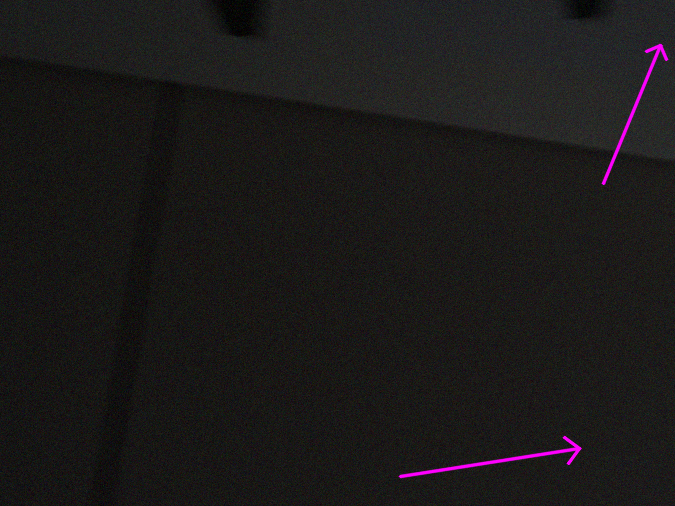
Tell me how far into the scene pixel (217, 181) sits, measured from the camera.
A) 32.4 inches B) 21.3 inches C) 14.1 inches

B

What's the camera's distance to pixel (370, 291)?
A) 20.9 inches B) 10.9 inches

A

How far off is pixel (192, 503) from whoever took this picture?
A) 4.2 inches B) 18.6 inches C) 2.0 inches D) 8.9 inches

B

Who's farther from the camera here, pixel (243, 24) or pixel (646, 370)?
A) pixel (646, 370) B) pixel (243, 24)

A

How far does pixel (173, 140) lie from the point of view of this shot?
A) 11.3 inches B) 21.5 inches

B

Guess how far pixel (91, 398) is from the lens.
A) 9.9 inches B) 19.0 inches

B

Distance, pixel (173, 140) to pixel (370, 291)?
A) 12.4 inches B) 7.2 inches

B

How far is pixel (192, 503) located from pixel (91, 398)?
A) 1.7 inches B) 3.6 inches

B

